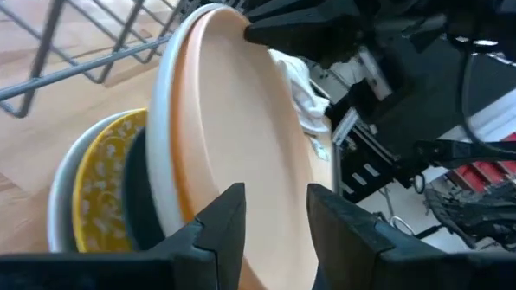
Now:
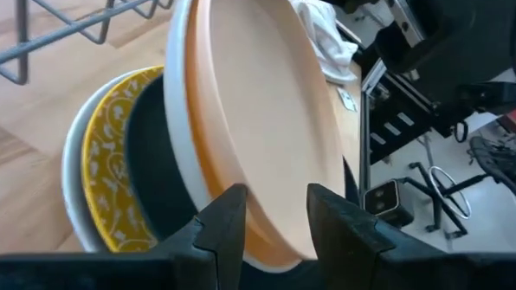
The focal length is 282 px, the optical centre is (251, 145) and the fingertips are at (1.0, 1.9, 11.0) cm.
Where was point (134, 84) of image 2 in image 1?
[128, 124]
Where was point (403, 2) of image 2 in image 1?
[372, 61]
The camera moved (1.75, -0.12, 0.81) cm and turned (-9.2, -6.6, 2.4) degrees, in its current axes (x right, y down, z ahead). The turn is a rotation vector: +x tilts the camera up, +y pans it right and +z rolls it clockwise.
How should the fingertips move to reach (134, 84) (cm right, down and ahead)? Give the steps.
Same point in image 1: (128, 124)
Lens distortion: small
With the camera's turn undone = (128, 124) rotated by (9.2, 6.6, -2.4) degrees = (161, 84)
Disparity in x = 161 − 134 = 27 px
Pixels from centre = 161 − 251 = -90 px
Depth = (focal length × move right − pixels from centre × move ahead) ÷ disparity = (282 × 1.75 − (-90) × 0.81) ÷ 27 = (493.5 − (-72.9)) ÷ 27 = 566.4 ÷ 27 = 21.0 cm
Right of the camera = (x − centre x) × depth ÷ focal length = (134 − 251) × 21.0 ÷ 282 = -8.7 cm
Down from the camera = (y − centre y) × depth ÷ focal length = (84 − 145) × 21.0 ÷ 282 = -4.5 cm
Offset = (right, down, depth) − fingertips = (-8.7, -4.5, 21.0) − (1.0, 1.9, 11.0) = (-9.7, -6.4, 10.0) cm
Would closing now pinch that exact spot? no
